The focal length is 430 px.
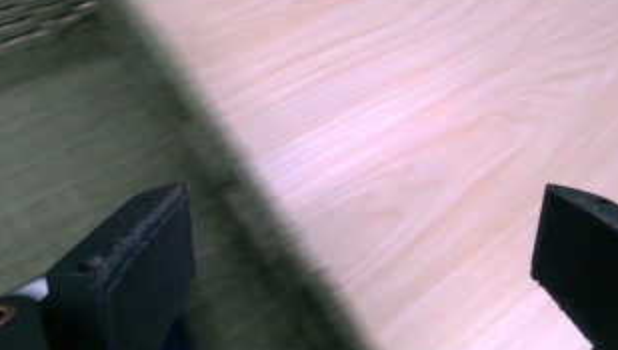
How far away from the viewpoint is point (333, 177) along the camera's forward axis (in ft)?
0.930

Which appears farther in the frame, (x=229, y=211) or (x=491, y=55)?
(x=491, y=55)

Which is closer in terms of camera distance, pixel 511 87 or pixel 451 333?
pixel 451 333

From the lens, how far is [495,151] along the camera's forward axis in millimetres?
307

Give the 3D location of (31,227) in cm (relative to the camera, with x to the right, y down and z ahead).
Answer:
(-15.4, 2.9, 24.3)

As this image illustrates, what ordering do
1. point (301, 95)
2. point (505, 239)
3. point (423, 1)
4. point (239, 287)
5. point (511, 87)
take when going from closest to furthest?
point (239, 287), point (505, 239), point (301, 95), point (511, 87), point (423, 1)

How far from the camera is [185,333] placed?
229mm

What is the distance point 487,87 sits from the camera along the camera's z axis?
33.2cm

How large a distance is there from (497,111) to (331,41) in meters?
0.137

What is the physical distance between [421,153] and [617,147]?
162mm

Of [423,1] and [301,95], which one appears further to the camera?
[423,1]

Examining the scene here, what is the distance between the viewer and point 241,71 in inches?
12.25

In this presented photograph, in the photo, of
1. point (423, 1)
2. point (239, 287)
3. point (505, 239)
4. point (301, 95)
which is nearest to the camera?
point (239, 287)

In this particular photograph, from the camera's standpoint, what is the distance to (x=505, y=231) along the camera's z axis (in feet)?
0.923

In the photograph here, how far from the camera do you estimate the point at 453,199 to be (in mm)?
287

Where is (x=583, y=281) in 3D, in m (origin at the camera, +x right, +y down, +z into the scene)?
(0.052, 0.020, 0.080)

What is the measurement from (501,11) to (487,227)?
0.672ft

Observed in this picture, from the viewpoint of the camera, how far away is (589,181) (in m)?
0.307

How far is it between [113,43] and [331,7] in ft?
0.541

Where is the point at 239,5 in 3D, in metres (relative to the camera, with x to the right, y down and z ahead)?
(-0.054, -0.132, 0.338)

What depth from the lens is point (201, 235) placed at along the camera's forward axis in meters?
0.253

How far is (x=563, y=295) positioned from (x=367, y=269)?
179 mm

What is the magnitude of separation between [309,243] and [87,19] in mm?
215
